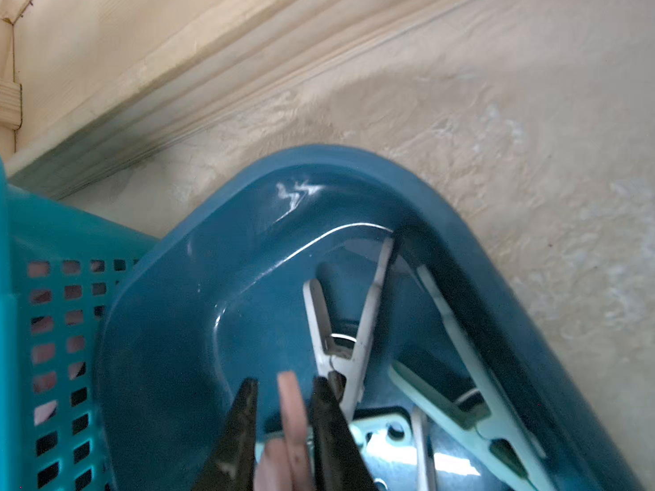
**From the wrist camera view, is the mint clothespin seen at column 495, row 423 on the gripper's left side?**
no

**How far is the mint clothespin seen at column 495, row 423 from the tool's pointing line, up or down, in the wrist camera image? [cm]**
down by 1.4 centimeters

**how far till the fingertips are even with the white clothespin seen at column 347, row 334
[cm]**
4.5 centimeters

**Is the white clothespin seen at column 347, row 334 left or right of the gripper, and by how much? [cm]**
right by 2.9 centimeters

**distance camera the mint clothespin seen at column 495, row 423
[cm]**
10.3 centimeters

